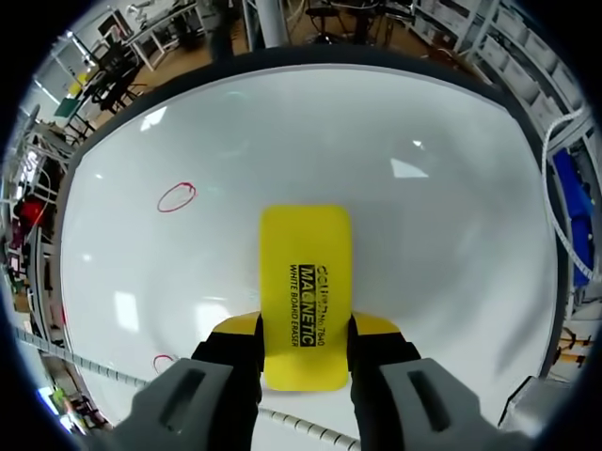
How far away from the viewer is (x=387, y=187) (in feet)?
0.439

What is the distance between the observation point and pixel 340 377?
85 millimetres

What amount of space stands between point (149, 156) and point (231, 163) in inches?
4.68

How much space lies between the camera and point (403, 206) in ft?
0.428

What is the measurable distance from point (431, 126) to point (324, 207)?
0.148 m

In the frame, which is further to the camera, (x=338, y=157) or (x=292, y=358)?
(x=338, y=157)

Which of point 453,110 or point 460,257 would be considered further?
point 453,110

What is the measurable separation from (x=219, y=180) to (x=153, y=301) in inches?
4.73

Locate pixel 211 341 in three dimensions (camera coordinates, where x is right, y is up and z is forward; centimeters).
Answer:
(-4.0, -4.7, 6.7)

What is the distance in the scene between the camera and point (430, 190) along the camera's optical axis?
0.132 m

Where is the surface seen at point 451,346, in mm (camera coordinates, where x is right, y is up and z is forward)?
(117, -93, 106)

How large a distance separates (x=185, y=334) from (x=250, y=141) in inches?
6.57

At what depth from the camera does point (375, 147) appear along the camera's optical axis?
14.1cm

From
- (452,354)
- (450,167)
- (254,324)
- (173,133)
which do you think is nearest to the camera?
(254,324)

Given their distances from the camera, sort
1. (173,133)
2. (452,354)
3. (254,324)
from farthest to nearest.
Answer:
(173,133), (452,354), (254,324)

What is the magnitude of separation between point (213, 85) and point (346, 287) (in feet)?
0.827

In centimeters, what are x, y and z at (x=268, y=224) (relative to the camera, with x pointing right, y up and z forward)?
(-1.9, 0.3, 9.9)

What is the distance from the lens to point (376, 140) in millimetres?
142

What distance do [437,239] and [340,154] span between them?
0.098m

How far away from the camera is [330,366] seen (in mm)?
86

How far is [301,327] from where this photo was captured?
9.0 centimetres

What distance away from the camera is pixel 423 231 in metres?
0.126

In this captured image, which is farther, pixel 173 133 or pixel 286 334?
pixel 173 133
